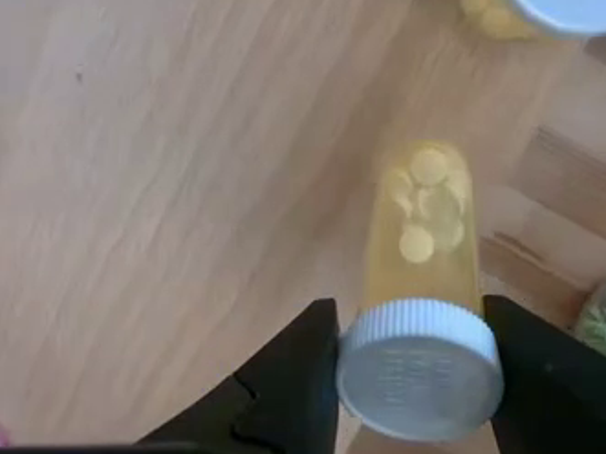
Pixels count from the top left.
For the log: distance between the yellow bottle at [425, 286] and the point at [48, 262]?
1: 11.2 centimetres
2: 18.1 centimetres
1

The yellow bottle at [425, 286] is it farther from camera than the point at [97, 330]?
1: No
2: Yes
1

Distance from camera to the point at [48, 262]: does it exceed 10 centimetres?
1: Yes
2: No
1

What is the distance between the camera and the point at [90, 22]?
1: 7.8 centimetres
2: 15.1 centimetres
2

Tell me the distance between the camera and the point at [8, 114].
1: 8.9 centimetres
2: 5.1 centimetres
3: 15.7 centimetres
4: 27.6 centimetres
3

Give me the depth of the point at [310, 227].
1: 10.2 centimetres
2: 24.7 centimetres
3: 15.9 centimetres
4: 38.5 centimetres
3

